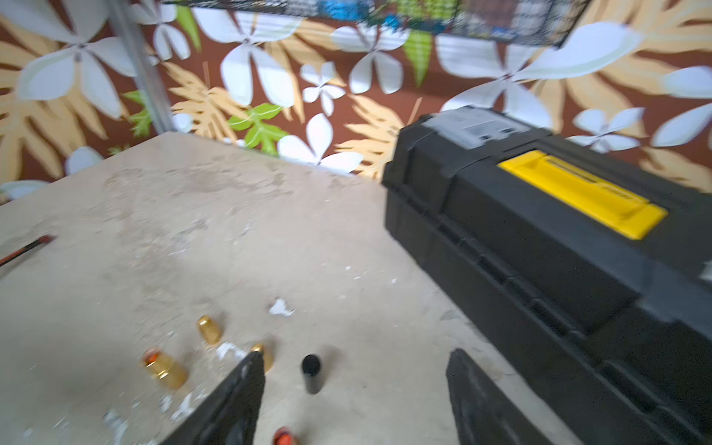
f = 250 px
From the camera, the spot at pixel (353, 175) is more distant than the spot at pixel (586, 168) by 0.361 m.
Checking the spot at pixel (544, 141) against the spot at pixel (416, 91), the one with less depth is the spot at pixel (544, 141).
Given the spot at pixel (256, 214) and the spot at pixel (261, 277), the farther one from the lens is the spot at pixel (256, 214).
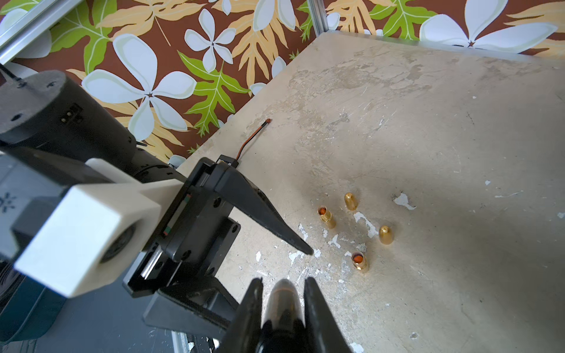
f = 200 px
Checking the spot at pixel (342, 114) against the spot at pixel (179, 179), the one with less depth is the spot at pixel (179, 179).
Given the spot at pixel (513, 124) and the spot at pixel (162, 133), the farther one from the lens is the spot at pixel (162, 133).
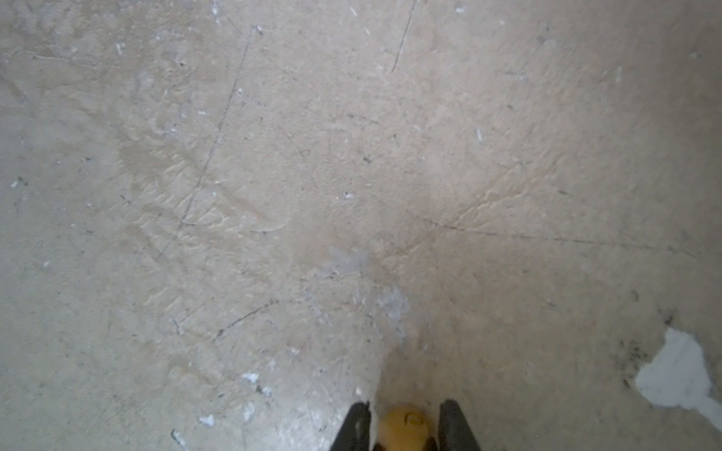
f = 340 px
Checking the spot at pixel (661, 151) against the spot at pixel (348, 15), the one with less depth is the spot at pixel (661, 151).
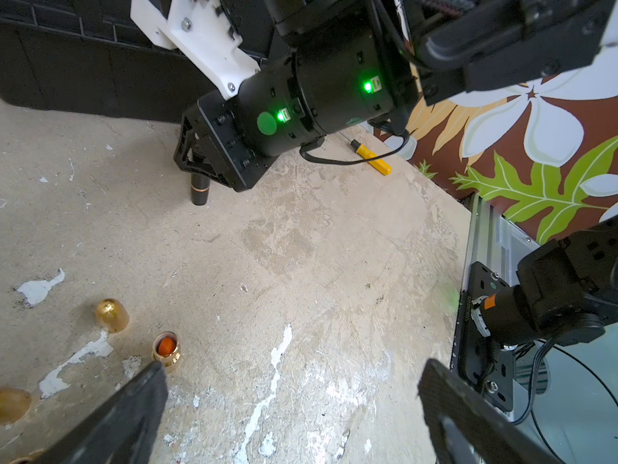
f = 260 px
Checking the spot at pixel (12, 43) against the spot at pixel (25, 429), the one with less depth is the spot at pixel (25, 429).
